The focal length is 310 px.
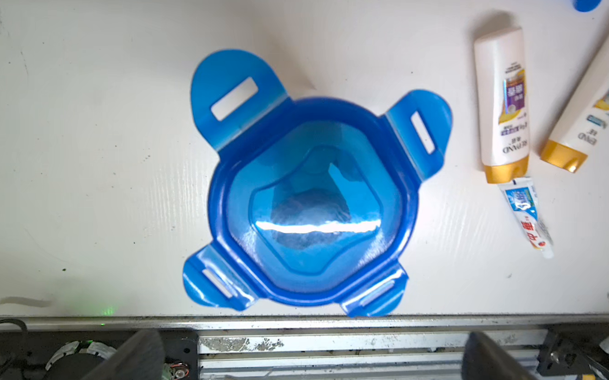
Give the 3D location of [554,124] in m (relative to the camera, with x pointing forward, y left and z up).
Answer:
(0.275, -0.231, 0.057)

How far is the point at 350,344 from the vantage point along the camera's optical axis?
0.346m

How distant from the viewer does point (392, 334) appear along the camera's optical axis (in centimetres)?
34.7

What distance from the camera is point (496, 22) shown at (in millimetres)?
237

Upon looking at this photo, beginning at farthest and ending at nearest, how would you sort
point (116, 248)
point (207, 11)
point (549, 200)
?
point (549, 200) > point (116, 248) > point (207, 11)

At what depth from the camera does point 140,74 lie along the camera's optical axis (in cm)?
22.9

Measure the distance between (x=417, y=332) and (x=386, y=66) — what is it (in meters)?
0.272

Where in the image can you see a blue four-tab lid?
(311, 204)

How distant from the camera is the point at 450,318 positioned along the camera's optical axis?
348mm

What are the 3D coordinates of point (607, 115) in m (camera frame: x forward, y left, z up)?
(0.248, -0.255, 0.059)

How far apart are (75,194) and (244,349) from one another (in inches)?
8.36

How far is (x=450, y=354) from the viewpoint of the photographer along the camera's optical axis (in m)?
0.365

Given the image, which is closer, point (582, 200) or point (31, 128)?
point (31, 128)

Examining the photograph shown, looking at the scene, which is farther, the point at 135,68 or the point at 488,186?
the point at 488,186

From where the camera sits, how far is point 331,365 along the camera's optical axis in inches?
13.97

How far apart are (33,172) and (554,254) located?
19.68 inches

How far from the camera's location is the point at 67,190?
25.6 cm

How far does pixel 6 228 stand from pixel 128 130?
13.4 centimetres
